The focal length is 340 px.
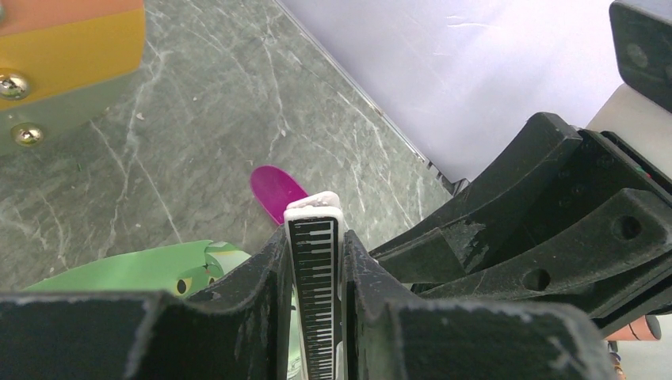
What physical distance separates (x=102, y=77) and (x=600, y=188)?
389mm

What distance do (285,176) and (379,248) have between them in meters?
0.287

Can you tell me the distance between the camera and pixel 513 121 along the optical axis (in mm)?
601

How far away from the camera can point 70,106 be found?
0.324 m

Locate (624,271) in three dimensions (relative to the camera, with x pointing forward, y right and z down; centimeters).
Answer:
(10.9, 9.4, 2.6)

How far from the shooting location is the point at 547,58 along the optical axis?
1.681 feet

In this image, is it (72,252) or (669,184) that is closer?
(669,184)

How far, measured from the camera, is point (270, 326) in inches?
3.46

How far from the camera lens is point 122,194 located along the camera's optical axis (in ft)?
1.267

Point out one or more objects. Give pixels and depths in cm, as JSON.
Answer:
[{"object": "white bag clip", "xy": [315, 273], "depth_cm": 12.7}]

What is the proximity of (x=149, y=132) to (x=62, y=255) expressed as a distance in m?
0.168

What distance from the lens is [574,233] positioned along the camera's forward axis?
12.1 centimetres

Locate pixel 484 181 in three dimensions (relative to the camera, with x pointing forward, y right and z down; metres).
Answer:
(0.161, 0.070, -0.005)

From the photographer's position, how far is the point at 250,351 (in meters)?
0.069

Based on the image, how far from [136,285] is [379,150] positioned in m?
0.504

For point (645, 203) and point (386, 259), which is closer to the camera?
point (645, 203)

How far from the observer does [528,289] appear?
127mm

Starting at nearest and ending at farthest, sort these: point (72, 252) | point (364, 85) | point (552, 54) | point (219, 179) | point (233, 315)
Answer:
1. point (233, 315)
2. point (72, 252)
3. point (219, 179)
4. point (552, 54)
5. point (364, 85)
